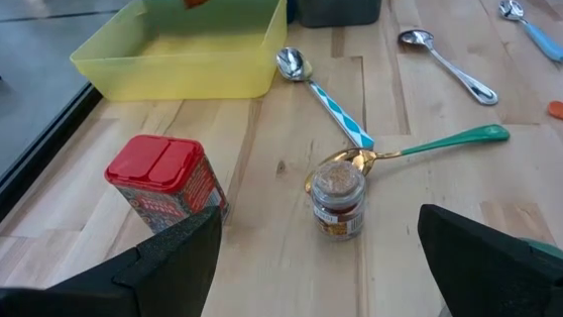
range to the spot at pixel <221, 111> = 40 centimetres.
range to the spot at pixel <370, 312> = 22 centimetres.
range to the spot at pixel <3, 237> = 32 centimetres.
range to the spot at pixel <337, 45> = 46 centimetres.
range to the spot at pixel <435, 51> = 41 centimetres.
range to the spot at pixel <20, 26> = 325 centimetres.
